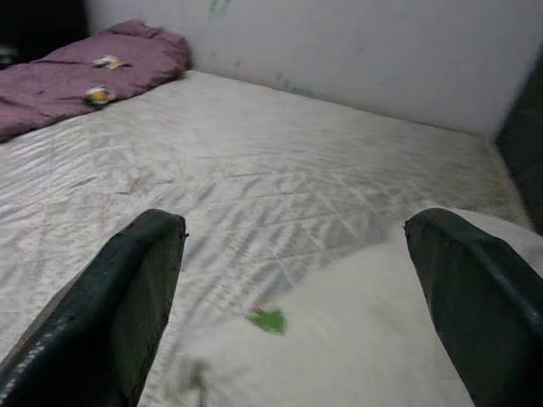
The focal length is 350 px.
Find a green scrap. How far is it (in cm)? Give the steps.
Location: (269, 320)
Endpoints: (250, 321), (286, 321)
Size in the image = 286 − 250 = 36 px
Actual size ≈ 3.8 cm
Depth = focal length × actual size / size in the image = 350 × 3.8 / 36 = 36.9 cm
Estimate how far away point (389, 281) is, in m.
0.40
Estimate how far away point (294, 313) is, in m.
0.38
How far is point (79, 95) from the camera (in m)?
1.05
